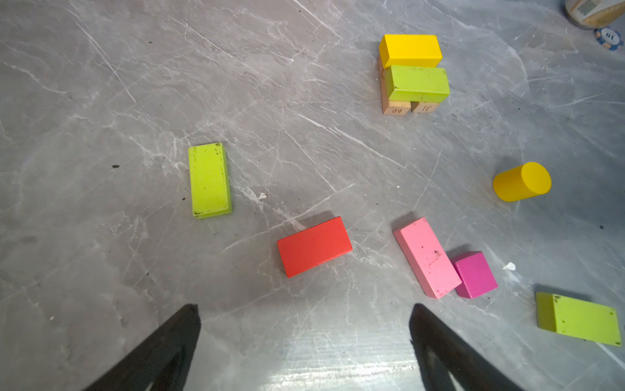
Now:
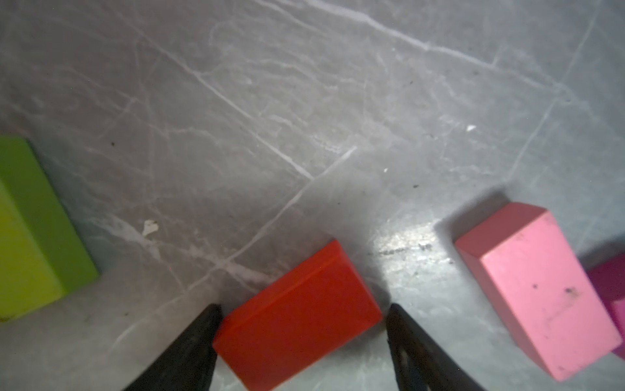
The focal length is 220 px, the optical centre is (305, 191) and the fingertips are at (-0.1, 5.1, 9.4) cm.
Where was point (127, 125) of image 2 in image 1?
[267, 155]
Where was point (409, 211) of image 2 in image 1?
[374, 214]
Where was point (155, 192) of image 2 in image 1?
[270, 182]
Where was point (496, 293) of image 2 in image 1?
[407, 248]
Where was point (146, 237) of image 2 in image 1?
[259, 200]
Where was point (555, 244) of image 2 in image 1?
[428, 231]
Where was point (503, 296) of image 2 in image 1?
[409, 249]
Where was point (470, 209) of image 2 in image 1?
[399, 218]
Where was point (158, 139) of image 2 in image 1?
[277, 163]
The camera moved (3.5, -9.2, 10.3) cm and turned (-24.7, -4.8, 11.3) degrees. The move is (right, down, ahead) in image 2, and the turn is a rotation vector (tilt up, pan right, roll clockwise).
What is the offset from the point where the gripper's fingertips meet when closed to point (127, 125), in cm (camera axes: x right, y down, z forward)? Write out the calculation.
Match in image 1: (267, 155)
Lens distortion: small
With the camera's turn undone = (267, 155) rotated by (24.7, 4.8, -11.3) degrees = (263, 53)
Parallax in x = 263 - 127 = 136 px
Pixels from centre = 263 - 305 = -42 px
Depth = (focal length * move right - pixels from centre * move ahead) / parallax = (220 * 3.5 - (-42) * 10.3) / 136 = (770 - (-432.6)) / 136 = 1202.6 / 136 = 8.8 cm
Right of the camera: about -7.1 cm
Down from the camera: about -2.5 cm
Offset = (right, down, depth) - fingertips = (-7.1, -2.5, 8.8) - (-0.1, 5.1, 9.4) = (-7.0, -7.6, -0.6) cm
Between the fingers? no
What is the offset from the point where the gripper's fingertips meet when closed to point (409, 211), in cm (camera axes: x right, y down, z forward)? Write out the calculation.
Match in image 1: (374, 214)
Lens distortion: small
With the camera's turn undone = (374, 214) rotated by (24.7, 4.8, -11.3) degrees = (394, 98)
Parallax in y = 98 - 211 = -113 px
Pixels from centre = 98 - 191 = -93 px
Depth = (focal length * move down - pixels from centre * move ahead) / parallax = (220 * (-9.2) - (-93) * 10.3) / (-113) = (-2024 - (-957.9)) / (-113) = -1066.1 / (-113) = 9.4 cm
Right of the camera = (x - centre x) * depth / focal length = (409 - 305) * 9.4 / 220 = 4.4 cm
Down from the camera = (y - centre y) * depth / focal length = (211 - 191) * 9.4 / 220 = 0.9 cm
Offset = (right, down, depth) - fingertips = (4.4, 0.9, 9.4) - (-0.1, 5.1, 9.4) = (4.5, -4.2, 0.0) cm
Between the fingers? no
